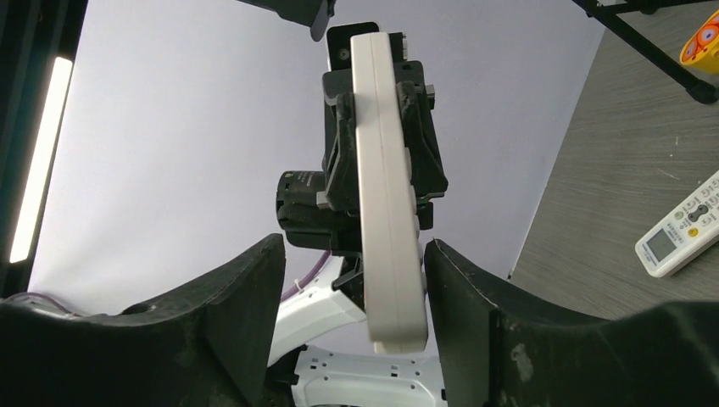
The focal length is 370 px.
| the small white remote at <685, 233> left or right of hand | Right. |
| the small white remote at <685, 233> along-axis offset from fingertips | 12.0 centimetres. |
